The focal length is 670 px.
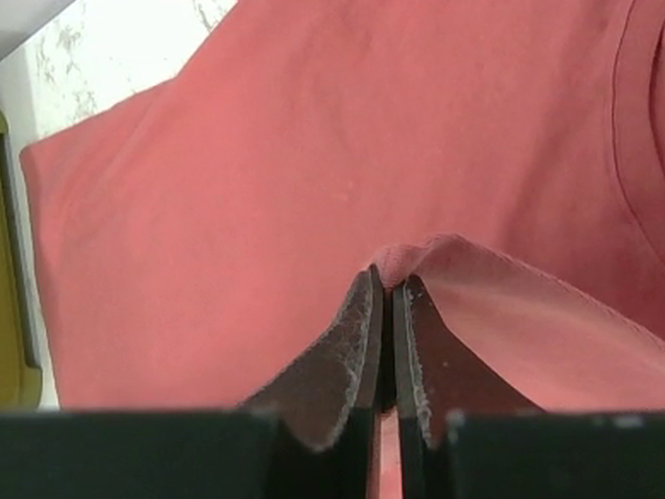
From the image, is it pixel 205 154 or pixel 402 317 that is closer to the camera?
pixel 402 317

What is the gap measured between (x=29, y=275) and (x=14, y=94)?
18.1 centimetres

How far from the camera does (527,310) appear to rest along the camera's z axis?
0.176m

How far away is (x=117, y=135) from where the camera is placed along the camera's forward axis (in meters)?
0.569

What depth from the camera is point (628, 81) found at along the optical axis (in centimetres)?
29.2

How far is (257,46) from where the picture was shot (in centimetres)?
44.3

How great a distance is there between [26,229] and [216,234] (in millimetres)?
283

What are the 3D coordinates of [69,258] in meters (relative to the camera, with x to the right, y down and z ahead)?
(-0.234, 0.007, 0.625)

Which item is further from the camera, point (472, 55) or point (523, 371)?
point (472, 55)

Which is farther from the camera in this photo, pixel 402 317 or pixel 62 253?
pixel 62 253

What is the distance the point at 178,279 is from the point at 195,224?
0.046 m

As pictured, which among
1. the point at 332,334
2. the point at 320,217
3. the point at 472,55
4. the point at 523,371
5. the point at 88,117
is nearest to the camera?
the point at 332,334

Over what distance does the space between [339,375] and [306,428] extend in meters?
0.020

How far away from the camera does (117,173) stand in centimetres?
55.5

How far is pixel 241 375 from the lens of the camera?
0.480 meters

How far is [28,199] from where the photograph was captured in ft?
2.194

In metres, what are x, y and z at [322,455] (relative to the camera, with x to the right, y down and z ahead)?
(-0.001, 0.013, 0.043)

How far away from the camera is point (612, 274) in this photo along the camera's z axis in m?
0.304

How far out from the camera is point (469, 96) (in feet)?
1.142

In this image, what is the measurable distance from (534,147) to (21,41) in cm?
55.7

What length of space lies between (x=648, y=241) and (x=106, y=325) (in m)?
0.451

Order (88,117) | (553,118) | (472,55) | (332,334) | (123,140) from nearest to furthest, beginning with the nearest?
(332,334) → (553,118) → (472,55) → (123,140) → (88,117)

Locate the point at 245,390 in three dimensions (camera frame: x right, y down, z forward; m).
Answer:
(-0.059, 0.097, 0.479)
